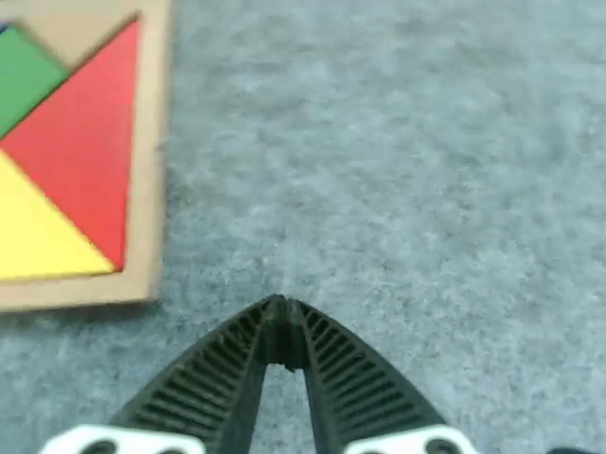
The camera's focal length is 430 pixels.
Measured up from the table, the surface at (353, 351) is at 1.5 in.
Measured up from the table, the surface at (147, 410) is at 2.3 in.
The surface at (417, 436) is 2.4 in above the table.
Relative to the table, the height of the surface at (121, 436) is 2.6 in.
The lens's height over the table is 5.7 in.
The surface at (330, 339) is 1.3 in above the table.
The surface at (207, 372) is 1.9 in above the table.
